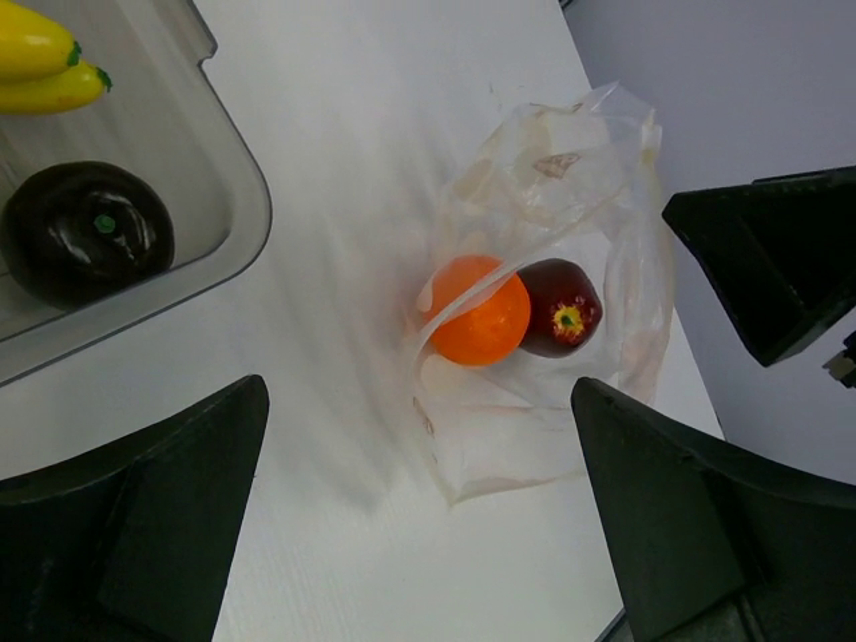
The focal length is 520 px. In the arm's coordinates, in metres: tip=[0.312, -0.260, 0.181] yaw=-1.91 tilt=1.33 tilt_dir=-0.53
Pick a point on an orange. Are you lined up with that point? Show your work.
Orange: at (483, 335)
Where the gripper would land if lowered vertically: (223, 459)
Error right in the picture: about 0.127 m
Error up in the picture: about 0.083 m
Picture right, in the arm's axes = (cos(yaw), sin(yaw)) = (cos(-1.91), sin(-1.91)) = (-0.333, -0.943)
Picture up, in the arm's axes = (-sin(yaw), cos(yaw)) = (0.943, -0.333)
Move = error right * picture right + error up * picture up = 0.127 * (-0.333, -0.943) + 0.083 * (0.943, -0.333) = (0.036, -0.147) m
New position = tip + move = (0.312, -0.260) + (0.036, -0.147) = (0.348, -0.407) m
Length of the move = sqrt(0.036^2 + (-0.147)^2) = 0.151 m
Lined up (within 0.02 m)? 0.151 >= 0.02, so no
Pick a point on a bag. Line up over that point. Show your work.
Bag: at (506, 431)
Where the gripper would land if lowered vertically: (223, 459)
Error right in the picture: about 0.213 m
Error up in the picture: about 0.043 m
Picture right, in the arm's axes = (cos(yaw), sin(yaw)) = (cos(-1.91), sin(-1.91)) = (-0.333, -0.943)
Picture up, in the arm's axes = (-sin(yaw), cos(yaw)) = (0.943, -0.333)
Move = error right * picture right + error up * picture up = 0.213 * (-0.333, -0.943) + 0.043 * (0.943, -0.333) = (-0.030, -0.215) m
New position = tip + move = (0.312, -0.260) + (-0.030, -0.215) = (0.282, -0.475) m
Length of the move = sqrt((-0.030)^2 + (-0.215)^2) = 0.217 m
Lined up to begin with (within 0.02 m)? 0.217 >= 0.02, so no
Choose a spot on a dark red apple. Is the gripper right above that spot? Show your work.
Dark red apple: at (566, 314)
Where the gripper would land if lowered vertically: (223, 459)
Error right in the picture: about 0.197 m
Error up in the picture: about 0.112 m
Picture right, in the arm's axes = (cos(yaw), sin(yaw)) = (cos(-1.91), sin(-1.91)) = (-0.333, -0.943)
Picture up, in the arm's axes = (-sin(yaw), cos(yaw)) = (0.943, -0.333)
Move = error right * picture right + error up * picture up = 0.197 * (-0.333, -0.943) + 0.112 * (0.943, -0.333) = (0.040, -0.223) m
New position = tip + move = (0.312, -0.260) + (0.040, -0.223) = (0.352, -0.483) m
Length of the move = sqrt(0.040^2 + (-0.223)^2) = 0.227 m
Lined up (within 0.02 m)? 0.227 >= 0.02, so no
